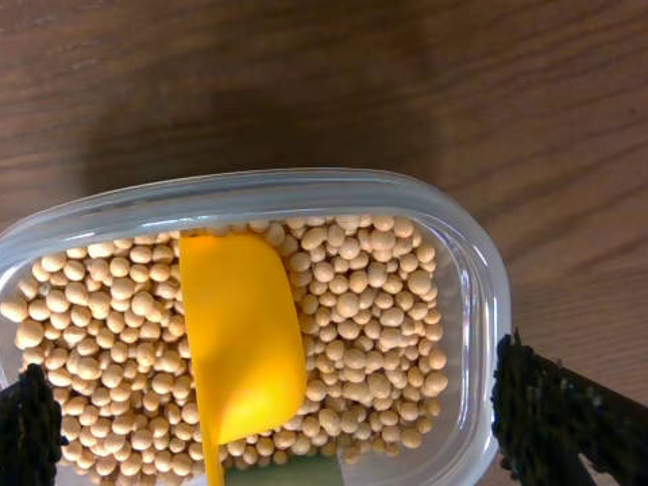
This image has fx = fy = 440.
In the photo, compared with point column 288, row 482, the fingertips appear higher.
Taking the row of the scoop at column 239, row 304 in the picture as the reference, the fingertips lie below it.
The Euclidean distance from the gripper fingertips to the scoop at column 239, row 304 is 4 cm.
